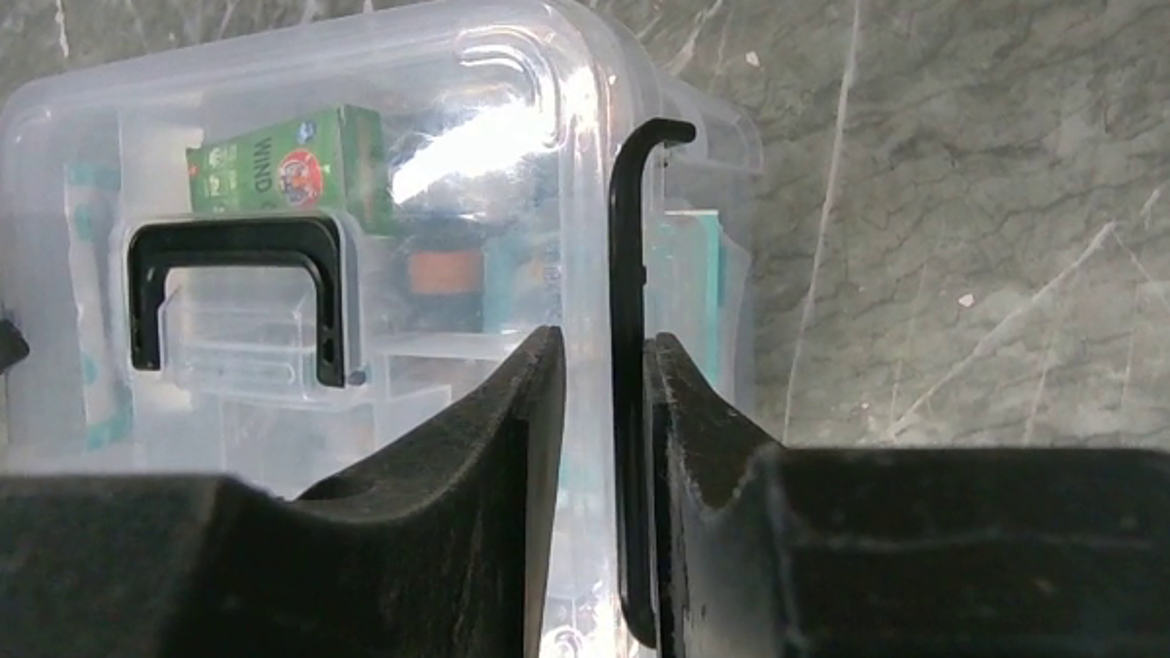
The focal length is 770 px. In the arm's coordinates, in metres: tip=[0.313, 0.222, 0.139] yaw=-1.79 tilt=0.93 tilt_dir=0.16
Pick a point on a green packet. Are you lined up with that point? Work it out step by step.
Green packet: at (323, 159)
Spot straight below the gripper: (619, 342)
Offset right in the picture ≈ -0.081 m
Offset up in the picture ≈ 0.039 m
Picture right, in the arm's axes = (cos(yaw), sin(yaw)) = (cos(-1.79), sin(-1.79)) = (-0.217, -0.976)
Picture up, in the arm's axes = (-sin(yaw), cos(yaw)) = (0.976, -0.217)
Move = offset right · picture right + offset up · picture up = -0.081 · (-0.217, -0.976) + 0.039 · (0.976, -0.217) = (0.056, 0.071) m
Target = tip + move = (0.313, 0.222) + (0.056, 0.071) = (0.369, 0.293) m
Length of the move = √(0.056² + 0.071²) = 0.090 m
Lined up (within 0.02 m)? 0.090 ≥ 0.02, so no
